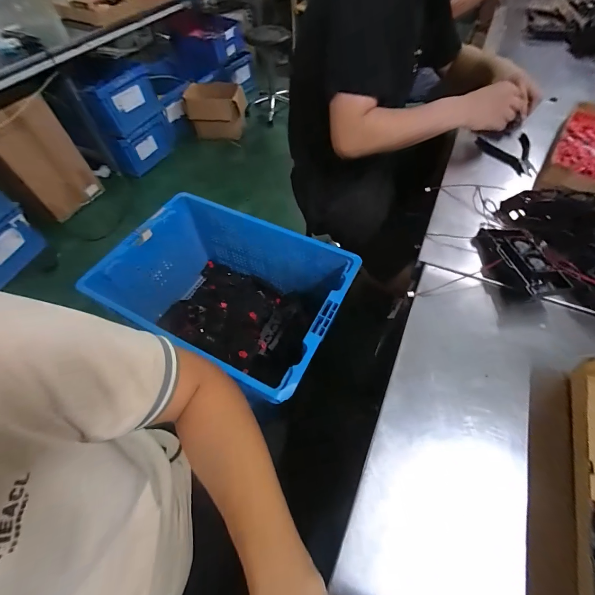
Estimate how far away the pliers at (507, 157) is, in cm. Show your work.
Edge pixels: (475, 143), (530, 143)
Real size across the line of sight ≈ 11.9 cm
Apparent size = 530 - 475 = 55 px
Focal length ≈ 290 px
Depth = focal length * real size / apparent size = 290 * 11.9 / 55 = 62.7 cm
